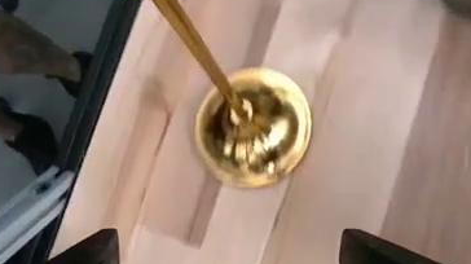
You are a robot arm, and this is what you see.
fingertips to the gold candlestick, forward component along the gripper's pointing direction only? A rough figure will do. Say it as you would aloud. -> one hundred thirty-seven millimetres
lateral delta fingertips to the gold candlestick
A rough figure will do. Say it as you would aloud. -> twenty-nine millimetres right
